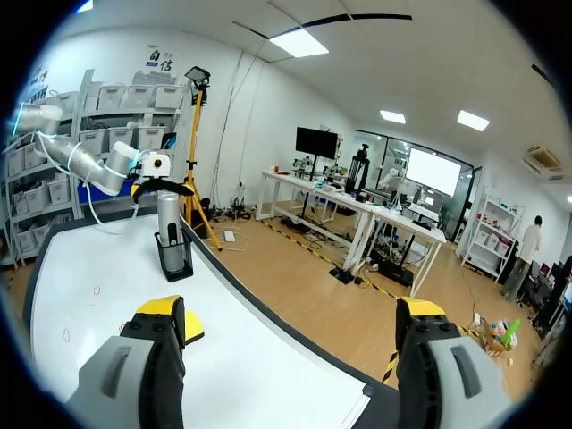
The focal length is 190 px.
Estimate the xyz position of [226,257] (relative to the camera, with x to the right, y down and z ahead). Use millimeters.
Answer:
(-635, 388, 1774)

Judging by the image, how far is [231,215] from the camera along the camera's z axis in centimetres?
272.5

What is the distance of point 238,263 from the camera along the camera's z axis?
5.724 feet

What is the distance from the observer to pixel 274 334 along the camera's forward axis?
302 millimetres

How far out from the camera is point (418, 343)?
0.150ft

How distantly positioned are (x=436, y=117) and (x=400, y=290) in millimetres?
3530

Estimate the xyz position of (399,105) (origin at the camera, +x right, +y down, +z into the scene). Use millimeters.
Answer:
(2286, -2377, 2955)

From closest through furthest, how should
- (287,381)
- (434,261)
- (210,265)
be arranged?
(287,381), (210,265), (434,261)

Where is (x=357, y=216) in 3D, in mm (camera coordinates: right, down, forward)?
(1482, -47, 4020)

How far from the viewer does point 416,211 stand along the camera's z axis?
5.172 ft

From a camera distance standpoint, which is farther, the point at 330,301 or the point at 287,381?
the point at 330,301

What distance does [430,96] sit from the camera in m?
2.027

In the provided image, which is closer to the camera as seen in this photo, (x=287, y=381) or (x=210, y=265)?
(x=287, y=381)

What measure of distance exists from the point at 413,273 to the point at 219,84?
3755 millimetres

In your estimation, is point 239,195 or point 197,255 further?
point 239,195

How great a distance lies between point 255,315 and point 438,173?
2.081 metres

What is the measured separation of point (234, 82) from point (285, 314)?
301.1 cm

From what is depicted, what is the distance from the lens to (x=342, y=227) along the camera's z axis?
3.210 m

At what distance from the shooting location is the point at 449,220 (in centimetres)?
401.3

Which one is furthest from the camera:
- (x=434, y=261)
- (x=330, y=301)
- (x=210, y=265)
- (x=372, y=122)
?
(x=372, y=122)

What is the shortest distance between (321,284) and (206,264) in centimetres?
141.0

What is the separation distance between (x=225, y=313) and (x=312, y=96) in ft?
14.109

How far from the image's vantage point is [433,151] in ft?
13.488
